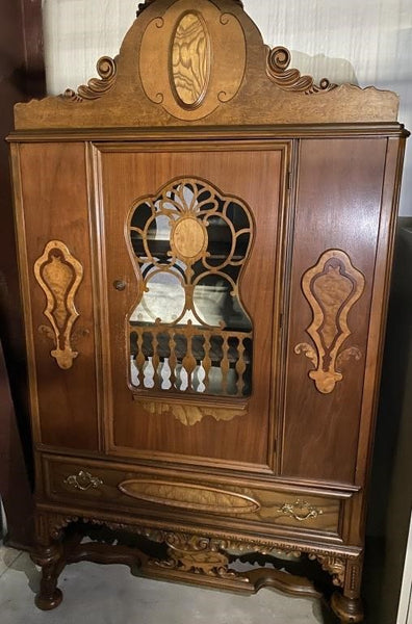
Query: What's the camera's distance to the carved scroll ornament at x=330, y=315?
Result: Roughly 1.91 metres from the viewpoint.
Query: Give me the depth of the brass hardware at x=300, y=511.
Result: The camera is 2.06 metres from the brass hardware at x=300, y=511.
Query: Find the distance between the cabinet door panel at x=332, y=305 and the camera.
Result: The camera is 1.90 metres from the cabinet door panel at x=332, y=305.
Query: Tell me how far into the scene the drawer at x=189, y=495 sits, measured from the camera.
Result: The camera is 2.13 metres from the drawer at x=189, y=495.
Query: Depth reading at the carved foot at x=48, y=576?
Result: Somewhere near 2.35 metres.
